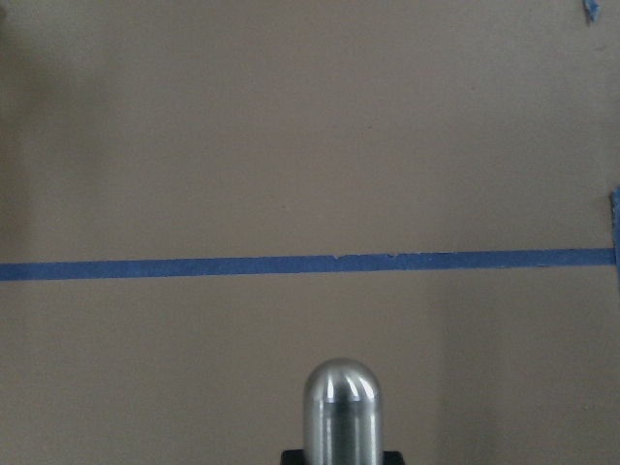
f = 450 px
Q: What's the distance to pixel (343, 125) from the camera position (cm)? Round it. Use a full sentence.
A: From where the picture was taken, pixel (343, 125) is about 27 centimeters away.
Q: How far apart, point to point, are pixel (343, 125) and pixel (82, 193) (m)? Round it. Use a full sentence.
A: The Euclidean distance from pixel (343, 125) to pixel (82, 193) measures 0.16 meters.
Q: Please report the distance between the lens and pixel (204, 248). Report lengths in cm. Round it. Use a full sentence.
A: Along the camera's viewing axis, pixel (204, 248) is 26 centimeters out.
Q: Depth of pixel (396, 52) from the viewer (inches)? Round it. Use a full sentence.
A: Pixel (396, 52) sits 11 inches from the camera.
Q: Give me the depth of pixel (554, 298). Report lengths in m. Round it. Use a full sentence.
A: The camera sees pixel (554, 298) at a depth of 0.26 meters.
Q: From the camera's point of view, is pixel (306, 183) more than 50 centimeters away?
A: no
